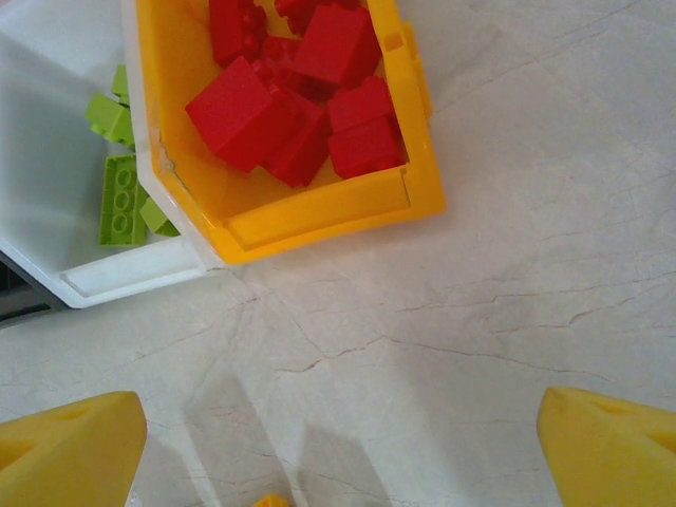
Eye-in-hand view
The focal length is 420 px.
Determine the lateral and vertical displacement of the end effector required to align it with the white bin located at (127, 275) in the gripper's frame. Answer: 0.12m to the left; 0.04m down
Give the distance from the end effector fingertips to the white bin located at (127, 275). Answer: 0.19m
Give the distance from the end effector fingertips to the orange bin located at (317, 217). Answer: 0.12m
